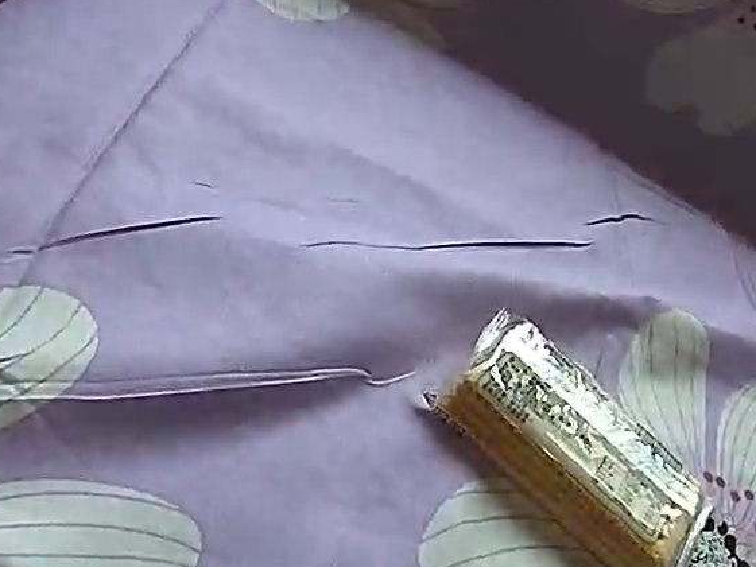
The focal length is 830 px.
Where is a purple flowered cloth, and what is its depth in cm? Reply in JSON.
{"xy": [280, 174], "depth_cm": 32.0}
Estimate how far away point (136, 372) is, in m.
0.23
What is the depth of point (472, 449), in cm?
28.7
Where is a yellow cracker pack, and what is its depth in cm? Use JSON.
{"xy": [570, 450], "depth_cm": 28.5}
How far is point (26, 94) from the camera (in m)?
0.28
